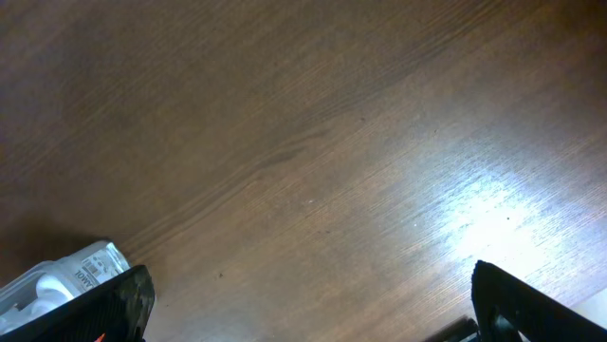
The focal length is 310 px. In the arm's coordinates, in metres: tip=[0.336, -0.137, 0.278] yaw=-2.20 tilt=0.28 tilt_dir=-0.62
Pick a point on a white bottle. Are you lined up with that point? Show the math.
White bottle: at (60, 279)
Where the gripper would land: (302, 165)
Error right in the image ≈ -0.241 m
Error up in the image ≈ -0.105 m
Image right, in the arm's axes = (cos(yaw), sin(yaw)) = (cos(-2.20), sin(-2.20)) = (-0.589, -0.808)
Image up, in the arm's axes = (-sin(yaw), cos(yaw)) = (0.808, -0.589)
Move = error right * image right + error up * image up = -0.241 * (-0.589, -0.808) + (-0.105) * (0.808, -0.589) = (0.057, 0.257) m
Target = tip + move = (0.336, -0.137) + (0.057, 0.257) = (0.393, 0.120) m
Distance to move = sqrt(0.057^2 + 0.257^2) = 0.263 m
Lined up (within 0.02 m)? 0.263 >= 0.02, so no
